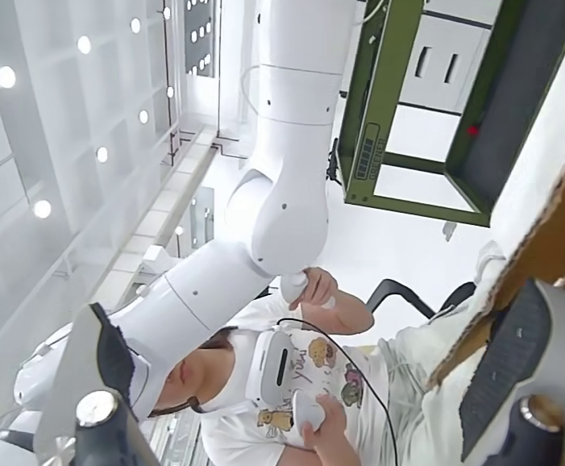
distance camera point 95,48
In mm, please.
5617 mm.
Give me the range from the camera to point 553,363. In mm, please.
71 mm.
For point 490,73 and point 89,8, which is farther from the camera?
Point 89,8.
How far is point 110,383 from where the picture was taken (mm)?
91 mm.
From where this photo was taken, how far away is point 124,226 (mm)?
6071 mm.
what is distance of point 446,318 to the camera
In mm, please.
766 mm.
